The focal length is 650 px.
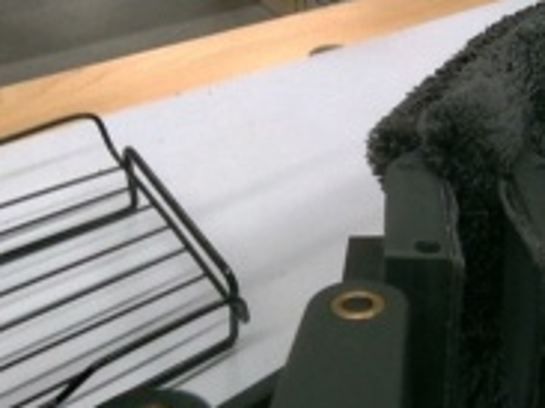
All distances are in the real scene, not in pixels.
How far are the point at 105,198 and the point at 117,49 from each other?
1352 mm

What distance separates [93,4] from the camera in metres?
1.82

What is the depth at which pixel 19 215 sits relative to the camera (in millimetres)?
369

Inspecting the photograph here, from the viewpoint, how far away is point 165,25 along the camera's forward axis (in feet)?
5.71

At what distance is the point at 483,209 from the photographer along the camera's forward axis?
9.0 centimetres

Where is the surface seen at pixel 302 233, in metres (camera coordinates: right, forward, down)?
(0.017, 0.359, 0.016)

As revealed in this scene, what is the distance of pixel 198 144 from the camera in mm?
417

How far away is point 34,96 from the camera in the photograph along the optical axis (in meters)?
0.48

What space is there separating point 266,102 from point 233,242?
0.13 m

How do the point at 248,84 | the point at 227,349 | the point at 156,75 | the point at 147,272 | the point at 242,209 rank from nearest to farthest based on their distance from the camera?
the point at 227,349 < the point at 147,272 < the point at 242,209 < the point at 248,84 < the point at 156,75

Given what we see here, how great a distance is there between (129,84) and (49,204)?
14.9cm

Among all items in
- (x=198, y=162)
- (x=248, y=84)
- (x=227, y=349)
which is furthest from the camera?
(x=248, y=84)

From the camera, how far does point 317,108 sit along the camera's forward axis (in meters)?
0.45

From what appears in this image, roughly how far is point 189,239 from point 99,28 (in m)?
1.49

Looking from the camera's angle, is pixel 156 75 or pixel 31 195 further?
pixel 156 75

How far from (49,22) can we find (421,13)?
1361mm

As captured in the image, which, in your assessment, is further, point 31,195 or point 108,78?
point 108,78

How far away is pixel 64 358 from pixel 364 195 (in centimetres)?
17.7

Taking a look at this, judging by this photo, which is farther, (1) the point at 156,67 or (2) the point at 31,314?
(1) the point at 156,67

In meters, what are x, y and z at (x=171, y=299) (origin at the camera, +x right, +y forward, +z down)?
(-0.046, 0.327, 0.045)

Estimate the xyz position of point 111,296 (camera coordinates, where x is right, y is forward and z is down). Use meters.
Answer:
(-0.074, 0.329, 0.043)

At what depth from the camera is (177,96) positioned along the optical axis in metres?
0.46

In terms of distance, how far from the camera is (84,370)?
300mm
